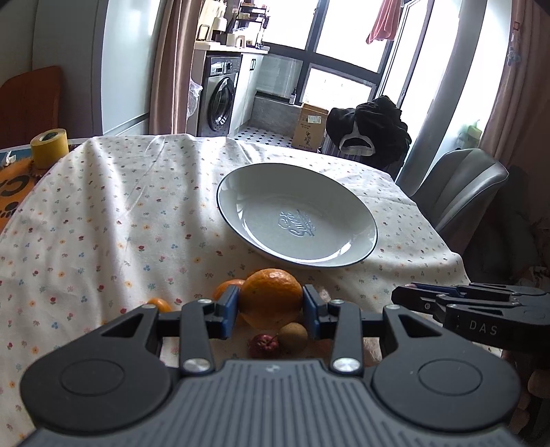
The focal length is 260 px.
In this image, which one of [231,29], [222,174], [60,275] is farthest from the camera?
[231,29]

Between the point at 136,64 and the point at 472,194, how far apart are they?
1421mm

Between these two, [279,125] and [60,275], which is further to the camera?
[279,125]

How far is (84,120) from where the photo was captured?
71.8 cm

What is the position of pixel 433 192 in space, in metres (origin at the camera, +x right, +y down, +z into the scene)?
(0.830, -0.189, 1.105)

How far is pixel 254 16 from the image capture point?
1.99 meters

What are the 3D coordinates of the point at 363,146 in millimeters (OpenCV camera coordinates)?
(455, -408, 1164)

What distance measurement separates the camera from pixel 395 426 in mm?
36

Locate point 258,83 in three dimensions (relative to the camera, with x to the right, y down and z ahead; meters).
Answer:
(-0.141, -1.635, 2.539)

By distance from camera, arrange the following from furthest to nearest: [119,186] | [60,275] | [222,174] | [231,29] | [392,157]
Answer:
[231,29] → [392,157] → [222,174] → [119,186] → [60,275]

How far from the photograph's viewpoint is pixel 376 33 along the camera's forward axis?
4.879 ft

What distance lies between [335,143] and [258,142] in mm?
1357

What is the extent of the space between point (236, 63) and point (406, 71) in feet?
4.37

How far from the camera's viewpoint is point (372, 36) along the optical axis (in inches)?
62.15

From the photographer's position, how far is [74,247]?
0.22m

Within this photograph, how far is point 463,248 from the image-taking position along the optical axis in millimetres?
1071

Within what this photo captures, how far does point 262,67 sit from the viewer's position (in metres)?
2.44

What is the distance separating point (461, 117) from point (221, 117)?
1.67m

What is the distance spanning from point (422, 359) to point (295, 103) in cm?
293.1

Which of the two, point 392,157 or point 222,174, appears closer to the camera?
point 222,174

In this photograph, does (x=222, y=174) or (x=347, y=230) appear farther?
(x=222, y=174)

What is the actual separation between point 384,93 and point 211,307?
2.68m

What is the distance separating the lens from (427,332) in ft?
0.24
